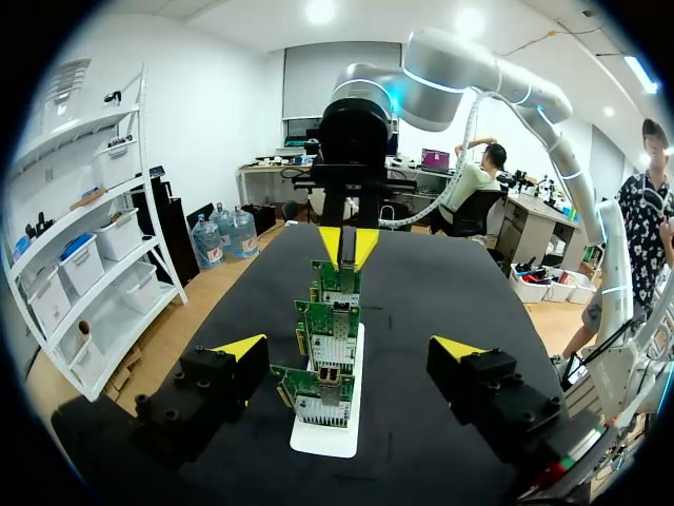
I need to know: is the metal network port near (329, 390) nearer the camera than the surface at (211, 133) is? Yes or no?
Yes
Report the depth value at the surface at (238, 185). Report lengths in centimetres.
250.9 centimetres
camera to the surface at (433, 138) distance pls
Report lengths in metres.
2.528 metres
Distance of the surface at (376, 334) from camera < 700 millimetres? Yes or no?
Yes
